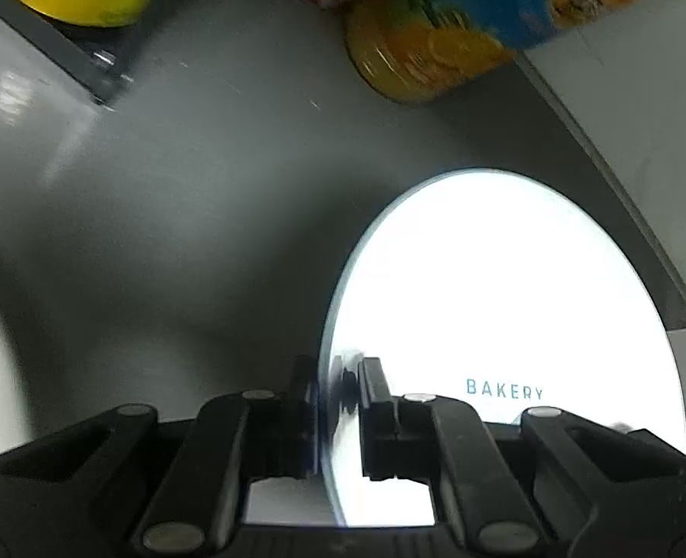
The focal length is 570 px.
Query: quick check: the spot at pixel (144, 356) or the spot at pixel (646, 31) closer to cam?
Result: the spot at pixel (144, 356)
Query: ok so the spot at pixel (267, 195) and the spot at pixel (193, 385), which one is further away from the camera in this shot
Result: the spot at pixel (267, 195)
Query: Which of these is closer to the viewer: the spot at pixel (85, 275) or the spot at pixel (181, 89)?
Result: the spot at pixel (85, 275)
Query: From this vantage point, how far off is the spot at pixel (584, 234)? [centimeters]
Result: 19.7 centimetres
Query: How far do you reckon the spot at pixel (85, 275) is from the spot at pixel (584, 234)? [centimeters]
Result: 19.5 centimetres
